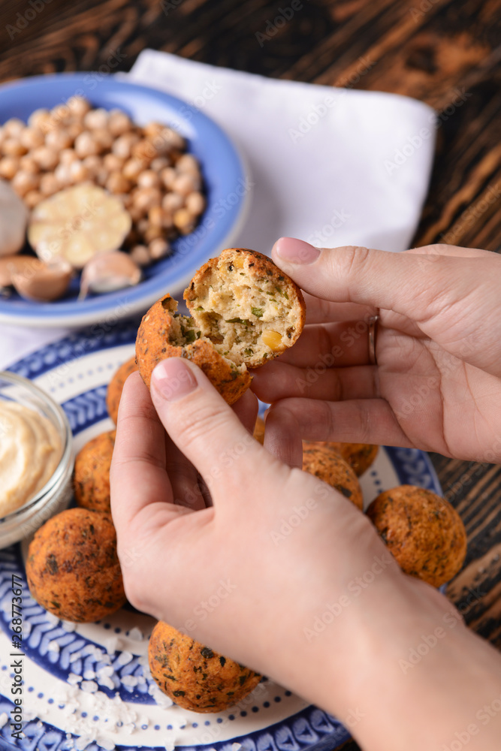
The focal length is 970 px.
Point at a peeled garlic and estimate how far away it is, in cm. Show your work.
Location: (78, 224)
Edge pixels: (28, 236), (128, 214)
Size in the image = sqrt((128 - 28)^2 + (236 - 214)^2) = 102 px
Actual size: about 5.3 cm
Depth = focal length * actual size / size in the image = 970 * 5.3 / 102 = 50.4 cm
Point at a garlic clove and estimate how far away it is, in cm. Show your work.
Location: (43, 280)
Edge pixels: (14, 288), (72, 272)
Size in the image = sqrt((72 - 14)^2 + (288 - 272)^2) = 60 px
Actual size: about 2.8 cm
Depth = focal length * actual size / size in the image = 970 * 2.8 / 60 = 45.3 cm
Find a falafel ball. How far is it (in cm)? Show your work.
Location: (76, 565)
Edge pixels: (68, 508), (83, 622)
Size in the image = sqrt((83 - 68)^2 + (622 - 508)^2) = 115 px
Actual size: about 4.0 cm
Depth = focal length * actual size / size in the image = 970 * 4.0 / 115 = 33.7 cm
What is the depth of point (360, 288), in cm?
32.2
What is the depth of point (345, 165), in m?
0.531
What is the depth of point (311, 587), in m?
0.261
